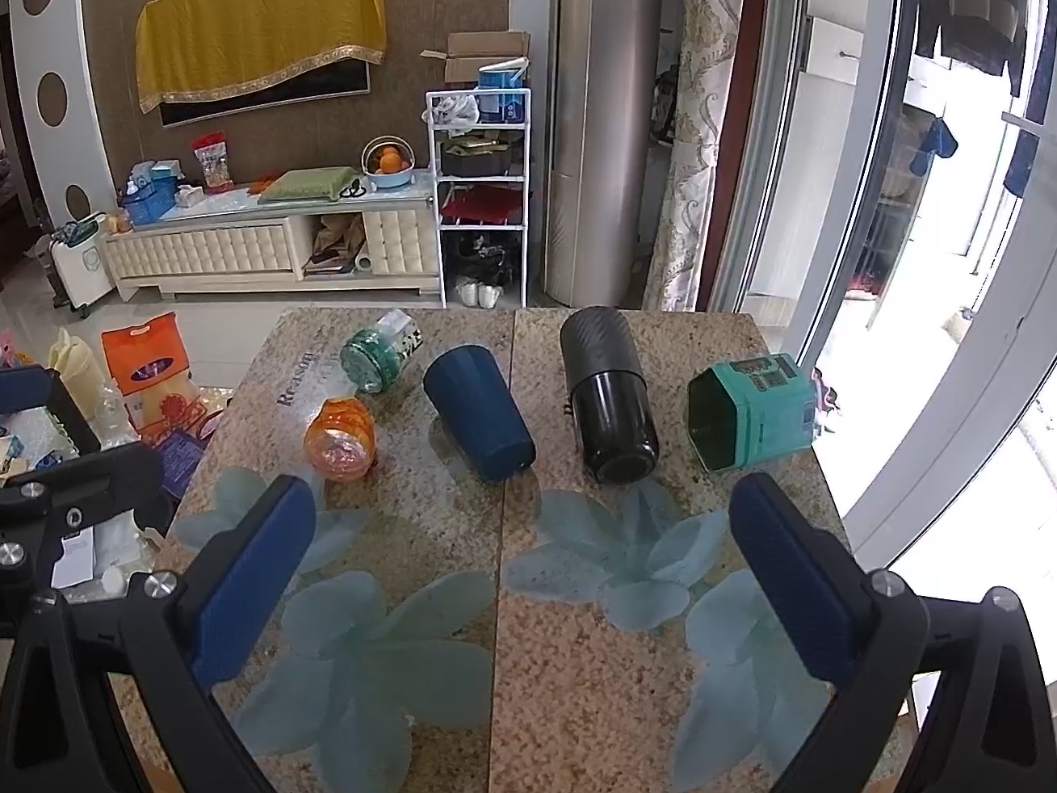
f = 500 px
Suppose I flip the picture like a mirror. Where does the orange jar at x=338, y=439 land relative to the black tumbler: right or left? Right.
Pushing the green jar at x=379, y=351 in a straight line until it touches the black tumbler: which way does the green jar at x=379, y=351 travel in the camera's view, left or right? Right.
